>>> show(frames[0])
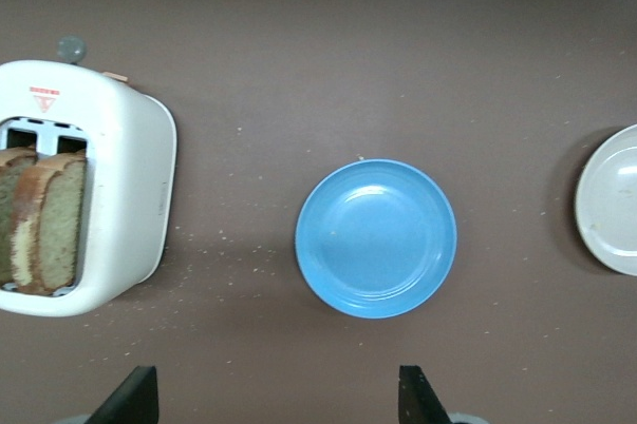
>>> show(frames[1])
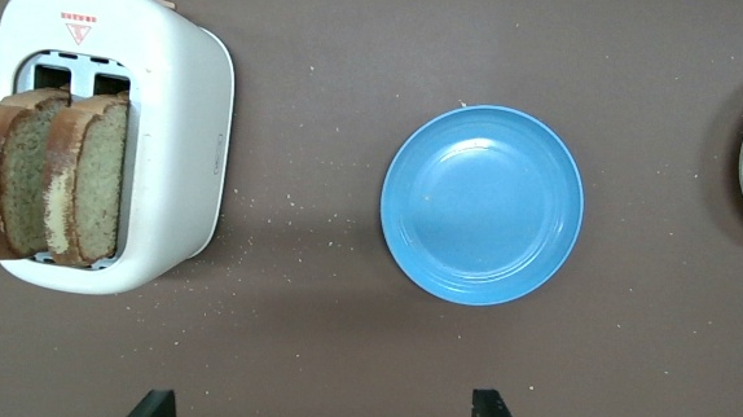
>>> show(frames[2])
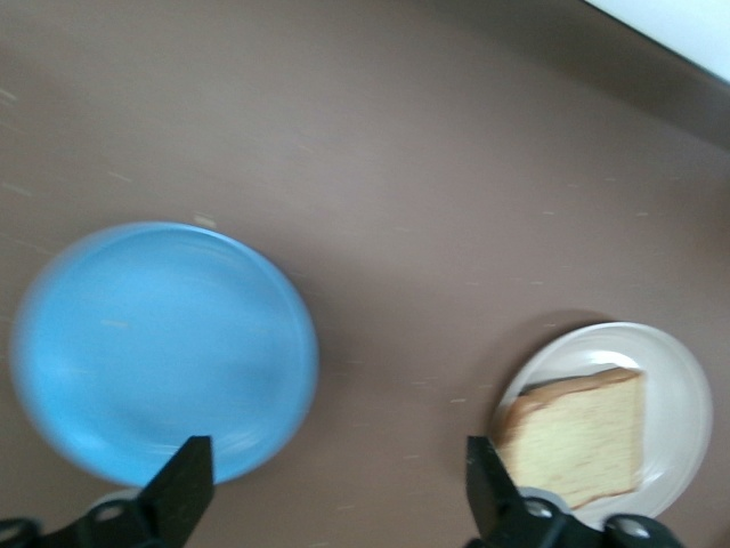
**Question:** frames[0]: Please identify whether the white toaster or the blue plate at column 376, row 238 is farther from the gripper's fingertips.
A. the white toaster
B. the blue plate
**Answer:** B

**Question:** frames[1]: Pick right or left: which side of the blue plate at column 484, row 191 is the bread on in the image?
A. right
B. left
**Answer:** B

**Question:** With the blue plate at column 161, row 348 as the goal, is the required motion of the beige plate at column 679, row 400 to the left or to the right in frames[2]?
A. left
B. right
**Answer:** A

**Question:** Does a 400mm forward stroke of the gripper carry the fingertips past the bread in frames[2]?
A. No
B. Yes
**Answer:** B

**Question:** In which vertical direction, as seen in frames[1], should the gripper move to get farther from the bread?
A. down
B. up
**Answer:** A

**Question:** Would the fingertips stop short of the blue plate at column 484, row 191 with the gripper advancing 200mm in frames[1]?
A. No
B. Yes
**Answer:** B

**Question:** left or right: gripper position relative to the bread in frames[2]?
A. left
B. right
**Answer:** A

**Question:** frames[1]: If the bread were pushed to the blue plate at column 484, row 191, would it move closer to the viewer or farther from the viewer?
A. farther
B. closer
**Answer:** A

